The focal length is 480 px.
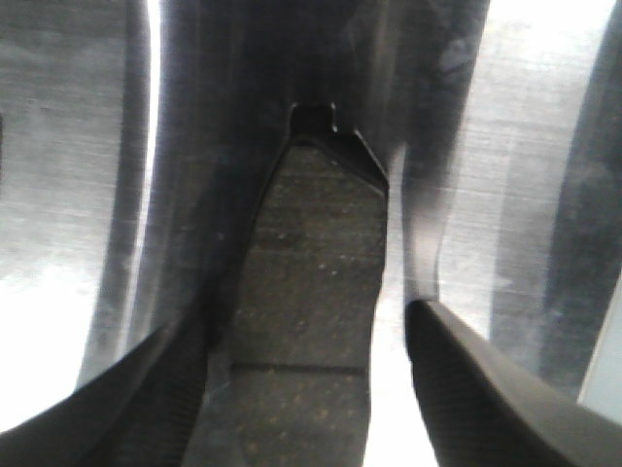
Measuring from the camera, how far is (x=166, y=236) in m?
0.13

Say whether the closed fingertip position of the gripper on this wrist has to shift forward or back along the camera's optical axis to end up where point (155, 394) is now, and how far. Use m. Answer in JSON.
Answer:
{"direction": "back", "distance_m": 0.038}

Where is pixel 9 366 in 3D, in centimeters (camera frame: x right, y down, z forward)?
(-9.0, 4.4, 14.4)

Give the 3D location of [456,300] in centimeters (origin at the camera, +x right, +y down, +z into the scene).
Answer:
(3.9, 2.3, 13.1)

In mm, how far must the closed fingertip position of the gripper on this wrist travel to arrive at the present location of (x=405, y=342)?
29

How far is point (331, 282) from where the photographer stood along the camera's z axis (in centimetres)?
11.7

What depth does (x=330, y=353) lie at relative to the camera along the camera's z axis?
120 mm

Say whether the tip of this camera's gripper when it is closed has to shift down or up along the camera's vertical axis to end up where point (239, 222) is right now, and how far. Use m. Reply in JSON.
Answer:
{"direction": "up", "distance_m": 0.029}

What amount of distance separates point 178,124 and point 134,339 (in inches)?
2.50

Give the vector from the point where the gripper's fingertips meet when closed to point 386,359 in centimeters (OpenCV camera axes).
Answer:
(2.0, 1.0, 1.5)

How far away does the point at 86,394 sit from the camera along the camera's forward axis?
0.08 meters

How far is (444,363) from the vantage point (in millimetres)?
99

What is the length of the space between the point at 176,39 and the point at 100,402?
8.2cm

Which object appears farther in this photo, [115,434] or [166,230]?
[166,230]

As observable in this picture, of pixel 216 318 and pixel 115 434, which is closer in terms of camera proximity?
pixel 115 434

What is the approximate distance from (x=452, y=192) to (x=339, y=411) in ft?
0.20

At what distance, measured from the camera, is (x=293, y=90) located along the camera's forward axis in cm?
11.7

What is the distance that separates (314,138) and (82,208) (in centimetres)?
6.7

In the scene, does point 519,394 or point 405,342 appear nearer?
point 519,394

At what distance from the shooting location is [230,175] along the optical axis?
4.86 inches

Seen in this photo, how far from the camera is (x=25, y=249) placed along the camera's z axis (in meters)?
0.13

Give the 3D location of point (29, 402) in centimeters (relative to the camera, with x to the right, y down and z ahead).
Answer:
(-8.6, 5.6, 14.8)

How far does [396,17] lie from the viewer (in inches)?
4.37

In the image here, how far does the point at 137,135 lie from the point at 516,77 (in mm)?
94
